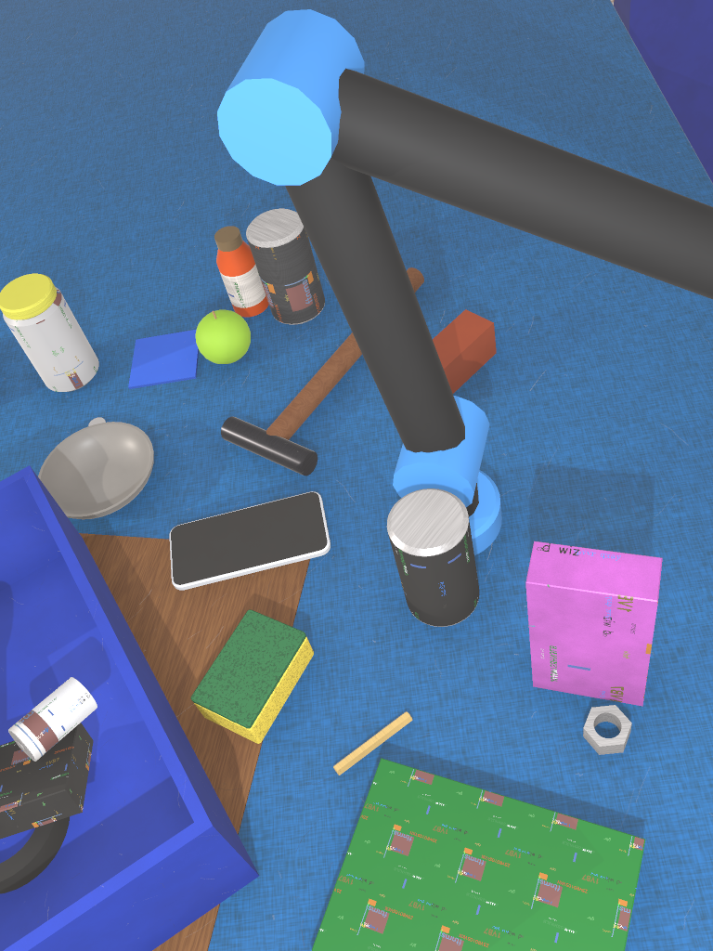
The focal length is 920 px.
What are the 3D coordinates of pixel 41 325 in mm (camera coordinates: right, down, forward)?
(-345, -164, 1008)

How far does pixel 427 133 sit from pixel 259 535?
0.459 meters

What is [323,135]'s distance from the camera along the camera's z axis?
0.528m

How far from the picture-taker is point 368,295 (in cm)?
63.7

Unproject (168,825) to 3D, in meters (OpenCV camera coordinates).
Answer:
(-0.151, 0.281, 0.740)

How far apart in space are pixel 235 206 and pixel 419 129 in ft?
2.522

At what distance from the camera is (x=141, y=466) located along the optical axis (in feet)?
3.232

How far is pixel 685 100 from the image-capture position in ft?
5.707

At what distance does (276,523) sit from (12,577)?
10.61 inches

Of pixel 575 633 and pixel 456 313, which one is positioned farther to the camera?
pixel 456 313

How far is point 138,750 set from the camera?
0.785 metres

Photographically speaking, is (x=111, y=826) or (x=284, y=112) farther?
(x=111, y=826)

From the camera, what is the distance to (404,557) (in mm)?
735

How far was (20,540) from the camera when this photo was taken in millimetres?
892

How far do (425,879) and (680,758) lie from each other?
0.714ft

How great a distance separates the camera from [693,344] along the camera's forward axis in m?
0.963

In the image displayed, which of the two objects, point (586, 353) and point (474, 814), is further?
point (586, 353)

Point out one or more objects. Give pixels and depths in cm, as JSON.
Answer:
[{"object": "nut", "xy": [610, 717], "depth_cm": 72.5}, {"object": "box", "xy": [591, 620], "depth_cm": 65.1}]
